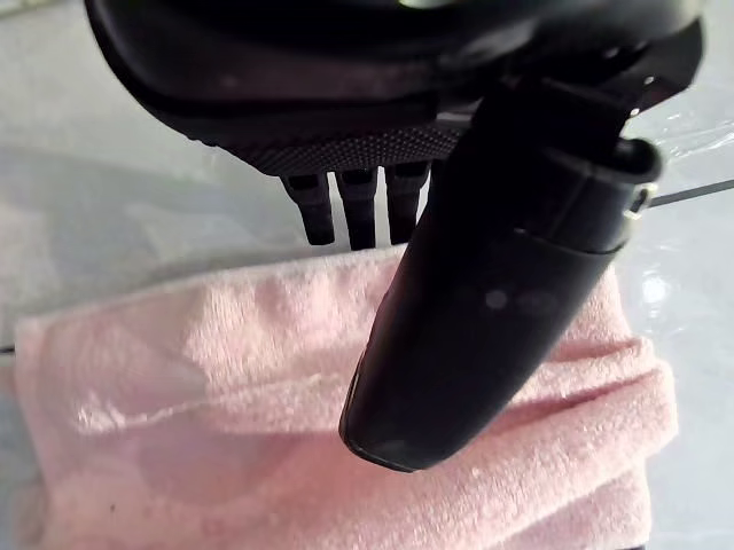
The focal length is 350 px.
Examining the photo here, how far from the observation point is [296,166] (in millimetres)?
76

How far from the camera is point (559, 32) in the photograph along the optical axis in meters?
0.041

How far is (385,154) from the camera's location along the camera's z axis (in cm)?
7.1

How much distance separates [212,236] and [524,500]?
199 millimetres

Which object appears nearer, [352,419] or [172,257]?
[352,419]

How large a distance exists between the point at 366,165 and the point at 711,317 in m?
0.285

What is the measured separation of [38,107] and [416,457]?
26.9 cm

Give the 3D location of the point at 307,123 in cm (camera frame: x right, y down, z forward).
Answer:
(-1.2, -2.7, 5.6)

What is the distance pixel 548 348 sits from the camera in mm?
52

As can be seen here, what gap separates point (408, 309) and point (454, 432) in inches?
1.01

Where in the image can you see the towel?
(207, 402)

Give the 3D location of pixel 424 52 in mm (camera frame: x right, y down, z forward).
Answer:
(5, -29, 42)

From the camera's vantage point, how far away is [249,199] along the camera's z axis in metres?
0.203

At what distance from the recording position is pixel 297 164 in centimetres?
7.4

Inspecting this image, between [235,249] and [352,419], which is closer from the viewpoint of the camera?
[352,419]

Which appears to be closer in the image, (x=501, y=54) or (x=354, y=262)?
(x=501, y=54)

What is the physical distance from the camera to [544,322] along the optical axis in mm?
49

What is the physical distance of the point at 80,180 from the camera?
0.634 ft
